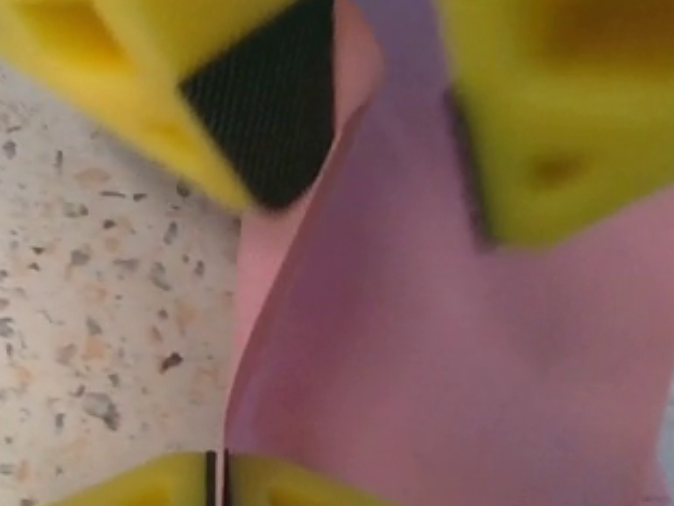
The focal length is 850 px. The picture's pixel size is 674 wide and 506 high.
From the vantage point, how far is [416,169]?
0.152 metres

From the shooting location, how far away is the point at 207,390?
0.120m

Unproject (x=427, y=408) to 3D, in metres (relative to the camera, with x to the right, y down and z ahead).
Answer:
(0.013, 0.023, 0.135)

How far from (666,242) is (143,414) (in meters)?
0.105

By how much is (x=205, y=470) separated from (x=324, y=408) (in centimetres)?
4.4

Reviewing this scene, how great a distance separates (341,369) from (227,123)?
5.9 centimetres

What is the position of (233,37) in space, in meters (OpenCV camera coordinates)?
(-0.010, -0.020, 0.078)

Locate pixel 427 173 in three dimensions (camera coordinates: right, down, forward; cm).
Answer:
(1.6, -1.4, 15.2)

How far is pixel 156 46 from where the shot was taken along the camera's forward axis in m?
0.071

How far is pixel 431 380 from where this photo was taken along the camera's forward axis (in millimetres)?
137

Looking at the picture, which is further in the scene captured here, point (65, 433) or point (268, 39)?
point (65, 433)

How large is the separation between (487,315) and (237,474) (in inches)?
2.82

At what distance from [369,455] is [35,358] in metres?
0.050

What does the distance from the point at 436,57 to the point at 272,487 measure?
0.106 m

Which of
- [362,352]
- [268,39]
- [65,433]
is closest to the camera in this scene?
[268,39]

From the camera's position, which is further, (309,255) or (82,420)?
(309,255)

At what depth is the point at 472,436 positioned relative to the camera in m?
0.136

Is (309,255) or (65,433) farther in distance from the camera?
(309,255)

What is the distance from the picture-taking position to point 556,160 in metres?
0.067

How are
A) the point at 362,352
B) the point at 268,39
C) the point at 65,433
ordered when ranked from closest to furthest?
the point at 268,39
the point at 65,433
the point at 362,352

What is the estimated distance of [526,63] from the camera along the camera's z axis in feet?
0.198

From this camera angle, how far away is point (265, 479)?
0.084 m

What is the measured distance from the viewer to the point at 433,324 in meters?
0.141
